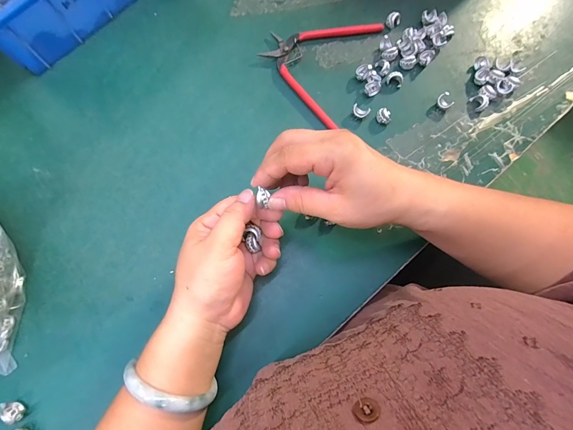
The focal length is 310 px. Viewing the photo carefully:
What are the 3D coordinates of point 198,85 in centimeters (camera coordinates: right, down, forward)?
(-10.0, -14.7, 34.8)

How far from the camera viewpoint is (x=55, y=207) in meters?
0.31

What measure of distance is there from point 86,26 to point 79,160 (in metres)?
0.16

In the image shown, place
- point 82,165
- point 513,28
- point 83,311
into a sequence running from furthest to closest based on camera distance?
point 513,28 → point 82,165 → point 83,311

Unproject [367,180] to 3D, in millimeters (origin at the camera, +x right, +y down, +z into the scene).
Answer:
(55, -24, 208)

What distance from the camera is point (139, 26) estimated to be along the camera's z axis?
370 millimetres

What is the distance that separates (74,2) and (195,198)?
25.1 centimetres

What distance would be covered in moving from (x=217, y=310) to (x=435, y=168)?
258 mm

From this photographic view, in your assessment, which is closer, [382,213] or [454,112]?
[382,213]

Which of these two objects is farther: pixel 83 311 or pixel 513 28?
pixel 513 28

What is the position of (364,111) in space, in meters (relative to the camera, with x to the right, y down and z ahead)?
(0.084, -0.112, 0.333)

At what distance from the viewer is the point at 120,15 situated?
37.3 centimetres

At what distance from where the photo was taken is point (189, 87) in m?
0.35

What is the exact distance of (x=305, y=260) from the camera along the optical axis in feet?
0.98

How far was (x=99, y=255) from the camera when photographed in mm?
299

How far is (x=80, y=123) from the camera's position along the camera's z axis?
33.6 centimetres

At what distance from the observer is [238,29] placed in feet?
1.21

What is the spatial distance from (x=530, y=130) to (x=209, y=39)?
37.8 cm

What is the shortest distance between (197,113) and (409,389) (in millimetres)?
316

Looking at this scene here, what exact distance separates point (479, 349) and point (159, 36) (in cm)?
43.1

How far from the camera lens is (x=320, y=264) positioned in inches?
11.75

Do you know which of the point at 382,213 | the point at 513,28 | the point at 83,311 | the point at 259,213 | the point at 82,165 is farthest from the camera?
the point at 513,28

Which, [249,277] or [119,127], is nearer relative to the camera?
[249,277]
